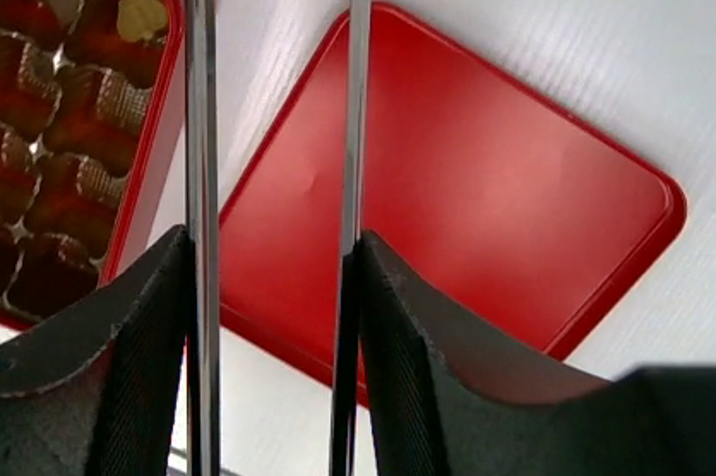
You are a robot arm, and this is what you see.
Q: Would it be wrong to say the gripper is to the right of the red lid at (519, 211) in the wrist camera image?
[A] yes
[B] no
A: A
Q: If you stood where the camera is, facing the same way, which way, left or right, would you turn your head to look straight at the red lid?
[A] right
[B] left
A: A
